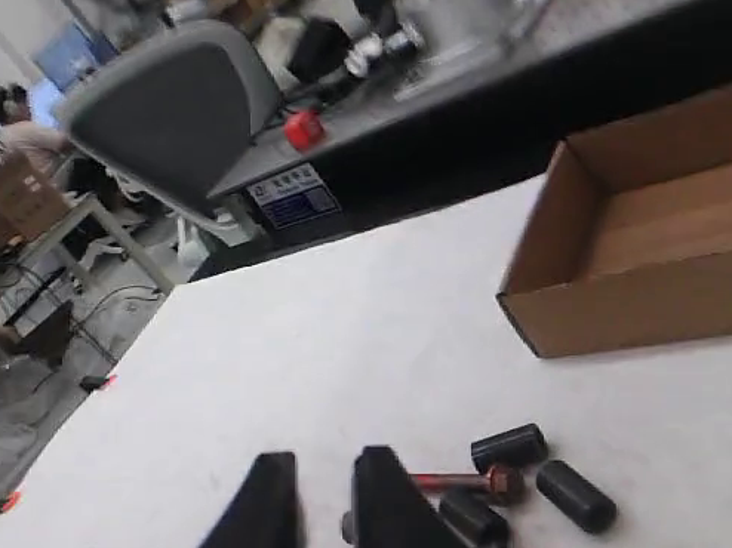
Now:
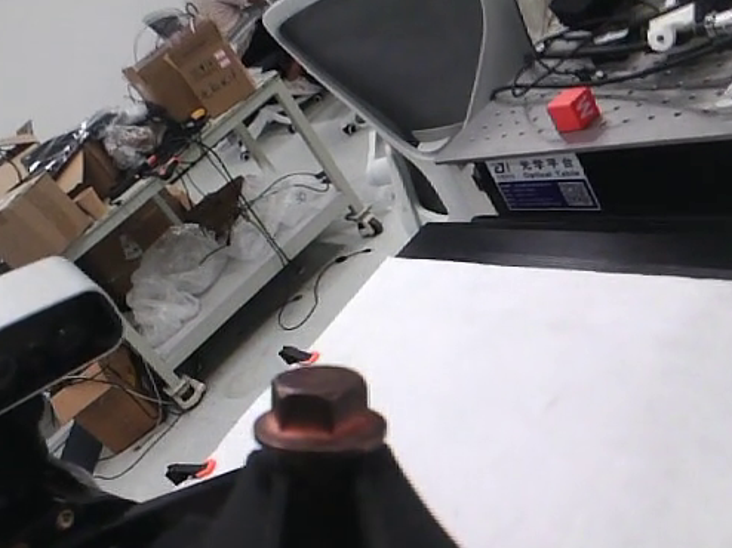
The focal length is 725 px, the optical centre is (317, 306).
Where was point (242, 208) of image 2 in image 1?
[74, 330]
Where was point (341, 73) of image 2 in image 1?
[138, 165]
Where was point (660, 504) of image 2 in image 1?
[363, 360]
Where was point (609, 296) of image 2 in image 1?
[340, 254]
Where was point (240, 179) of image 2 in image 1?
[70, 303]
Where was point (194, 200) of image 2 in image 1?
[23, 333]
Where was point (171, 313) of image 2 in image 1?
[5, 448]
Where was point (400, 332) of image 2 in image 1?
[185, 332]
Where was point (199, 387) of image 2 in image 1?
hidden
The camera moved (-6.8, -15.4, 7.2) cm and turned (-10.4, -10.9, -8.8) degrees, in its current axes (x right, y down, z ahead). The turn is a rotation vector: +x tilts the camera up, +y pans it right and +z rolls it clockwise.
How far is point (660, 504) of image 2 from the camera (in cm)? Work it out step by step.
Same point in image 1: (363, 360)
Lens distortion: small
Without the rotation = (363, 360) rotated by (10.4, 10.9, 8.8) degrees = (506, 245)
Shift in y = 245 − 504 = -259 px
Pixels from centre = 245 − 306 = -61 px
Depth = (focal length × move down − pixels from centre × move ahead) ÷ shift = (725 × (-15.4) − (-61) × 7.2) ÷ (-259) = (-11165 − (-439.2)) ÷ (-259) = -10725.8 ÷ (-259) = 41.4 cm
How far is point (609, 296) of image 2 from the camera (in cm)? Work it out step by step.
Same point in image 1: (340, 254)
Lens distortion: small
Without the rotation = (340, 254) rotated by (10.4, 10.9, 8.8) degrees = (502, 131)
Shift in y = 131 − 296 = -165 px
Pixels from centre = 131 − 306 = -175 px
Depth = (focal length × move down − pixels from centre × move ahead) ÷ shift = (725 × (-15.4) − (-175) × 7.2) ÷ (-165) = (-11165 − (-1260)) ÷ (-165) = -9905 ÷ (-165) = 60.0 cm
